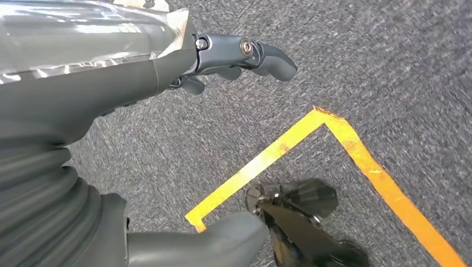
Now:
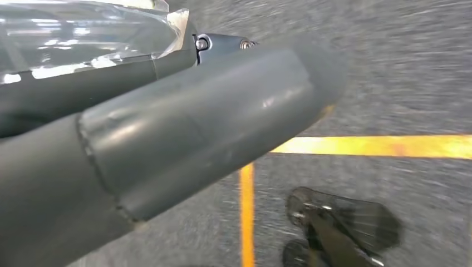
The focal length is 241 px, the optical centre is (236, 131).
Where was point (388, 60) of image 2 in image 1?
[310, 54]
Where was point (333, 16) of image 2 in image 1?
[256, 27]
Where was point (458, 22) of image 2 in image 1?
[351, 14]
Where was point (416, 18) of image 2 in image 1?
[320, 16]
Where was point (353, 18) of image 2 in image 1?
[272, 25]
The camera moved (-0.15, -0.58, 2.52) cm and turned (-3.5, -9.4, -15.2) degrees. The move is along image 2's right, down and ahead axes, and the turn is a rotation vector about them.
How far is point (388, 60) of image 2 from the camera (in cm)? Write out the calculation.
Match in image 1: (310, 54)
Lens distortion: small
With the camera's turn undone = (310, 54) rotated by (3.5, 9.4, 15.2) degrees = (380, 61)
Shift in x = 380 − 388 = -8 px, too small to triangulate
Depth by eye ≈ 40.0 cm
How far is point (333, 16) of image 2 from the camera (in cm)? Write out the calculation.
Match in image 1: (256, 27)
Lens distortion: small
With the camera's turn undone = (256, 27) rotated by (3.5, 9.4, 15.2) degrees = (328, 20)
Shift in x = 328 − 333 = -5 px, too small to triangulate
Depth by eye ≈ 44.1 cm
